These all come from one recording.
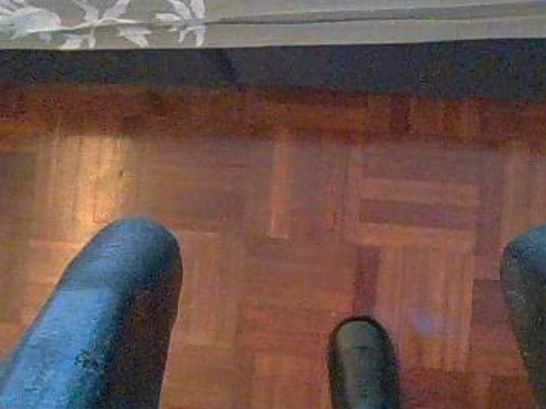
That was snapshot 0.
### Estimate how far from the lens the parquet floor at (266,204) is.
Approximately 27.9 in.

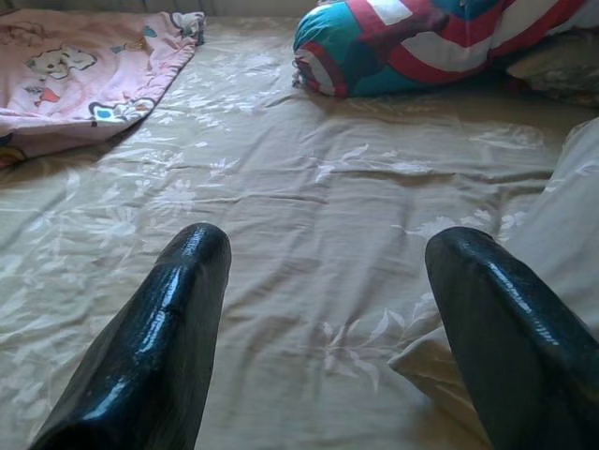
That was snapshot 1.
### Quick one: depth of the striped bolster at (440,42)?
Approximately 30.1 in.

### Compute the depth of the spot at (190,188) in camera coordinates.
Approximately 26.0 in.

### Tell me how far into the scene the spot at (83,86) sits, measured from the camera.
Approximately 35.2 in.

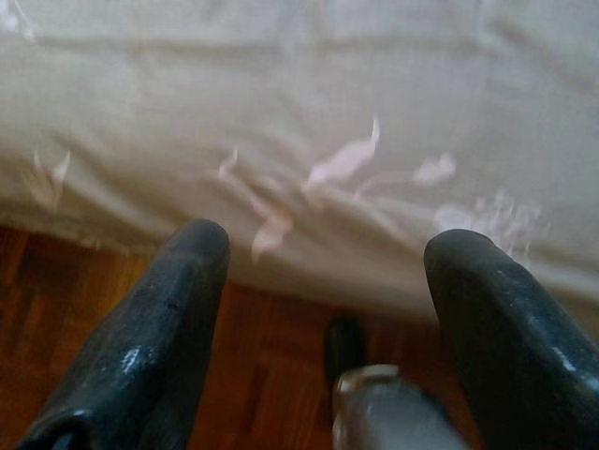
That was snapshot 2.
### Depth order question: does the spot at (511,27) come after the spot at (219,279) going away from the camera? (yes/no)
Yes.

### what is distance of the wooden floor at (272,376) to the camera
Approximately 27.2 in.

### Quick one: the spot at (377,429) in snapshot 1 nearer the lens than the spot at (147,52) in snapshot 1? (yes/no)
Yes.

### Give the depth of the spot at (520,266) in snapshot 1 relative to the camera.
Approximately 3.0 in.

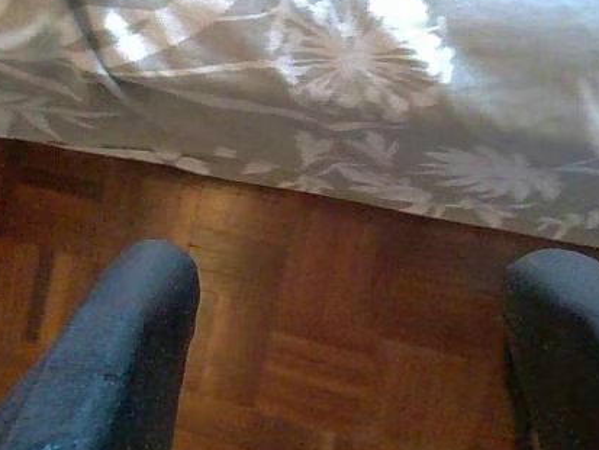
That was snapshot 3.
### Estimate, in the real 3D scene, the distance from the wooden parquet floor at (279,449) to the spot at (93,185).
Approximately 16.3 in.

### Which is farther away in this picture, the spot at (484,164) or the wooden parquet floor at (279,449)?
The wooden parquet floor at (279,449).

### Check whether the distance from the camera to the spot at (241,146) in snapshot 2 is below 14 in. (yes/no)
Yes.

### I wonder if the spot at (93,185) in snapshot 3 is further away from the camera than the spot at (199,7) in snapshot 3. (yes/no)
Yes.

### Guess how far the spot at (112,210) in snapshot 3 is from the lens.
Approximately 29.4 in.

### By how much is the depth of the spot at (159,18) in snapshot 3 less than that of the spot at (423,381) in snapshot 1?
3.0 in.

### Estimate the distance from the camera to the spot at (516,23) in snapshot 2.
Approximately 10.5 in.

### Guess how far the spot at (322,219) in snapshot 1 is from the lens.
Approximately 23.7 in.

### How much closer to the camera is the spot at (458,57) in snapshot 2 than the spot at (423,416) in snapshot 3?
15.9 in.

